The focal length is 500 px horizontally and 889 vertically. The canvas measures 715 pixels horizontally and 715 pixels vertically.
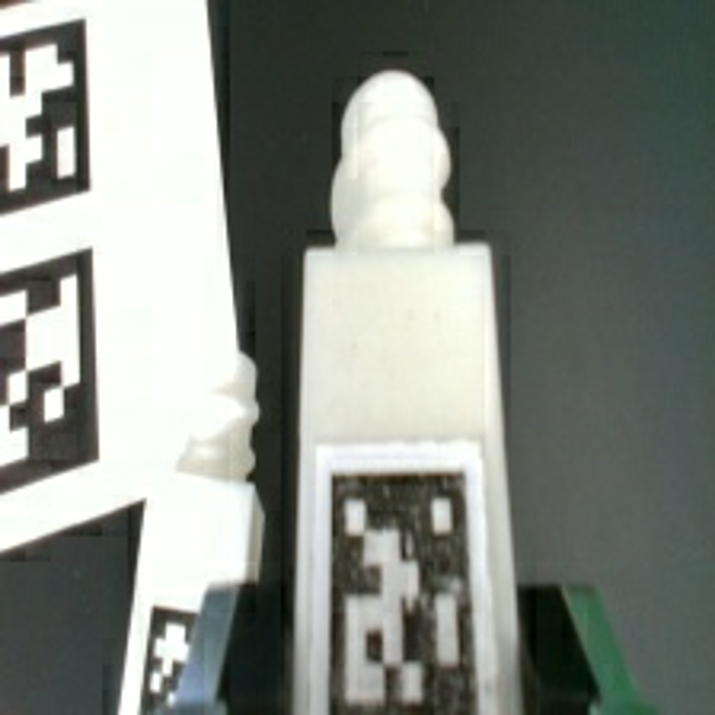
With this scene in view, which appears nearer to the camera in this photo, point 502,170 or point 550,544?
point 550,544

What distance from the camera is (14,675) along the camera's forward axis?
154 millimetres

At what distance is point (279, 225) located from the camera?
0.187 m

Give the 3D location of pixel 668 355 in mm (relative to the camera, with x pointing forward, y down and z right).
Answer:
(191, 1, 115)

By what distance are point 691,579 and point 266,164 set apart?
6.81 inches

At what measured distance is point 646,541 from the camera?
17.6 centimetres

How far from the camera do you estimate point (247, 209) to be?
0.187 meters

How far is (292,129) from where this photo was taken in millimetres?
195

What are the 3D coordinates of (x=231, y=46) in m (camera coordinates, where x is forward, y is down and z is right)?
(0.199, -0.068, -0.052)

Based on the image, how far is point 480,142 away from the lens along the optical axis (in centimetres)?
20.1

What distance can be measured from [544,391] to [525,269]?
0.027 m

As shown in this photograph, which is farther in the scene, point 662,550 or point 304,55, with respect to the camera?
point 304,55

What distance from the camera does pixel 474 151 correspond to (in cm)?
20.0

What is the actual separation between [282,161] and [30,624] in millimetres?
120

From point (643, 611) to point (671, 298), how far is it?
70 millimetres

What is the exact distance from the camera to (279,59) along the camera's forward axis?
20.0 centimetres

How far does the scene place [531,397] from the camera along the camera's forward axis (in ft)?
0.600

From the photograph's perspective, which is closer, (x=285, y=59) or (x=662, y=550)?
(x=662, y=550)

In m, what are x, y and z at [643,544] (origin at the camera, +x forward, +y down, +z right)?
(0.176, 0.038, 0.098)

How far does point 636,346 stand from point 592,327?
0.017m

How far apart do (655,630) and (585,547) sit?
0.027 metres
